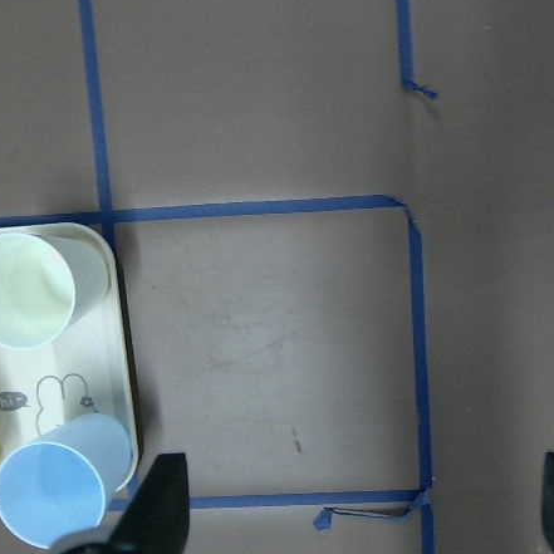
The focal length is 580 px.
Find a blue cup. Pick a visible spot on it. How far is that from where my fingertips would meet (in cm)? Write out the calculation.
Where the fingertips would meet: at (371, 465), depth: about 16.0 cm
Blue cup: at (55, 486), depth: about 45.1 cm
Forward = object depth - fingertip depth = 45.1 - 16.0 = 29.1 cm
Right of the fingertips: about -22.2 cm
Down from the fingertips: about 12.1 cm
Distance = sqrt(forward^2 + right^2 + down^2) = sqrt(29.1^2 + (-22.2)^2 + 12.1^2) = 38.5 cm
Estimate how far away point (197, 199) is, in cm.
45.7
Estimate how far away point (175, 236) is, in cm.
46.1
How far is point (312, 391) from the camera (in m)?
0.47
